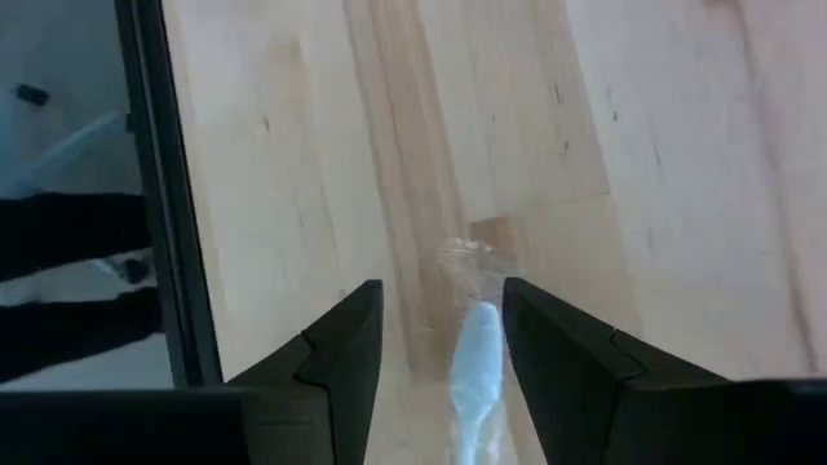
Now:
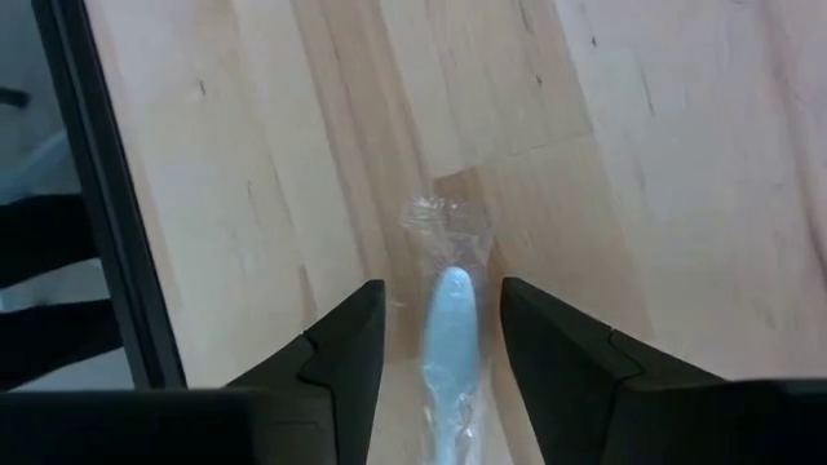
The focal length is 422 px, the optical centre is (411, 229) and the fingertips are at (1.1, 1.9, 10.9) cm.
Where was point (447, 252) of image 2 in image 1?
[478, 288]
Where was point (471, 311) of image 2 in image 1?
[497, 341]
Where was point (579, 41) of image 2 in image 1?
[603, 115]
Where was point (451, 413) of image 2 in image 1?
[473, 431]
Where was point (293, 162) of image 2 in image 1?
[344, 197]
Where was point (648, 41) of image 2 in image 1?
[663, 120]
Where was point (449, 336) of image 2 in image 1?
[475, 361]
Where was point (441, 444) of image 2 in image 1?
[462, 459]
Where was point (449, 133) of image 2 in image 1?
[485, 184]
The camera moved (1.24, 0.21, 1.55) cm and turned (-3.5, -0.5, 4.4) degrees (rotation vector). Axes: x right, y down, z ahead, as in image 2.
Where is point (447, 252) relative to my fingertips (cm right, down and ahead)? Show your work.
Match in image 1: (478, 288)
Lens distortion: small
Without the rotation = (478, 288) rotated by (3.5, 0.5, -4.4) degrees = (485, 257)
Parallax in x = 485 - 447 = 38 px
Pixels from centre = 485 - 411 = 74 px
Depth = (focal length × move right - pixels from centre × move ahead) / parallax = (422 × 1.24 - 74 × 1.55) / 38 = (523.28 - 114.7) / 38 = 408.58 / 38 = 10.8 cm
Right of the camera = (x - centre x) × depth / focal length = (447 - 411) × 10.8 / 422 = 0.9 cm
Down from the camera = (y - centre y) × depth / focal length = (252 - 229) × 10.8 / 422 = 0.6 cm
Offset = (right, down, depth) - fingertips = (0.9, 0.6, 10.8) - (1.1, 1.9, 10.9) = (-0.2, -1.3, -0.1) cm
Is that point where the fingertips would close? maybe
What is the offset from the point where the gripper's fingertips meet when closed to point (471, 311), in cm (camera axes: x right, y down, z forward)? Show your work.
Match in image 1: (497, 341)
Lens distortion: small
Without the rotation = (497, 341) rotated by (3.5, 0.5, -4.4) degrees = (507, 307)
Parallax in x = 507 - 471 = 36 px
Pixels from centre = 507 - 411 = 96 px
Depth = (focal length × move right - pixels from centre × move ahead) / parallax = (422 × 1.24 - 96 × 1.55) / 36 = (523.28 - 148.8) / 36 = 374.48 / 36 = 10.4 cm
Right of the camera = (x - centre x) × depth / focal length = (471 - 411) × 10.4 / 422 = 1.5 cm
Down from the camera = (y - centre y) × depth / focal length = (311 - 229) × 10.4 / 422 = 2.0 cm
Offset = (right, down, depth) - fingertips = (1.5, 2.0, 10.4) - (1.1, 1.9, 10.9) = (0.4, 0.1, -0.5) cm
Is that point where the fingertips would close? yes
